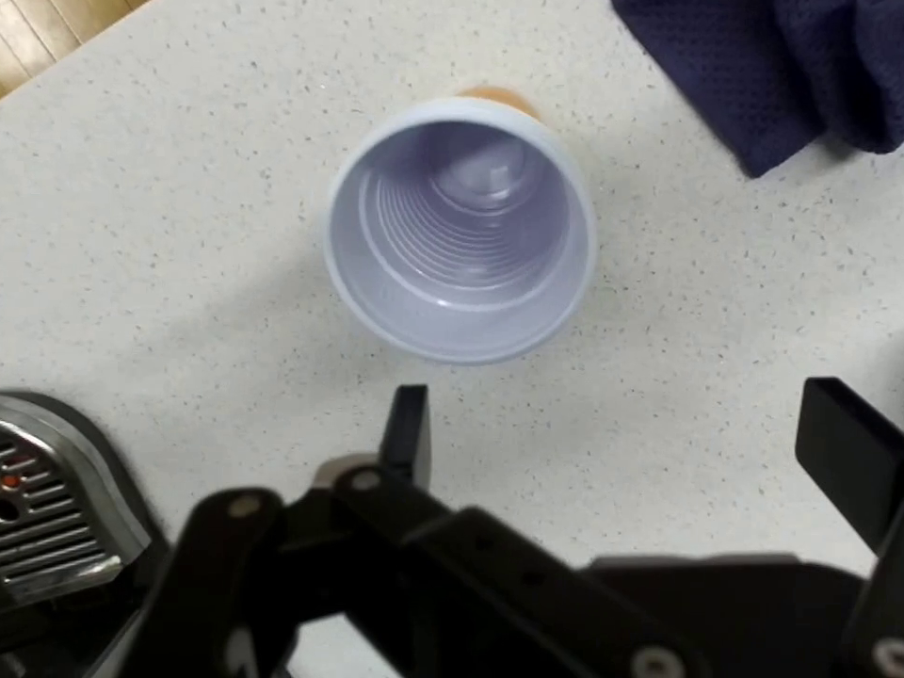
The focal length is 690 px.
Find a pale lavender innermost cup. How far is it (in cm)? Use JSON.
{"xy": [466, 253], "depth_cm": 30.5}
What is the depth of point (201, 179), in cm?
36.9
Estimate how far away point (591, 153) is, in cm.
35.0
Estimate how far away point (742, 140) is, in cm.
33.7
